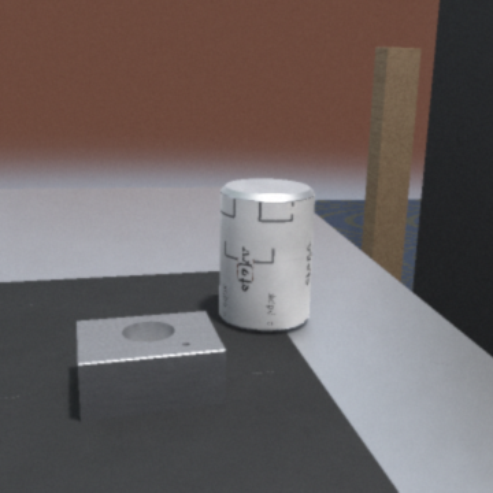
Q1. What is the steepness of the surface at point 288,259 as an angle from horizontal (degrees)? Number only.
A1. 90

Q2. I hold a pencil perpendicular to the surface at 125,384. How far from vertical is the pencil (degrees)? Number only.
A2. 90

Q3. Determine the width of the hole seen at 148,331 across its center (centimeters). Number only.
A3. 3

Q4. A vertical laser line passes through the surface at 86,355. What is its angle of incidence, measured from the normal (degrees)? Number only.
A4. 0

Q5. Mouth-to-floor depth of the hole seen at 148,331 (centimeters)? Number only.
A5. 1

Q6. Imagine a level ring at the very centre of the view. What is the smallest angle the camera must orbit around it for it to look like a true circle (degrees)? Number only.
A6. 74

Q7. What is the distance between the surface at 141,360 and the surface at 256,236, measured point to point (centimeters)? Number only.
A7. 14

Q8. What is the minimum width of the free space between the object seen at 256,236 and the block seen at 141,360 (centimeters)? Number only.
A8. 5

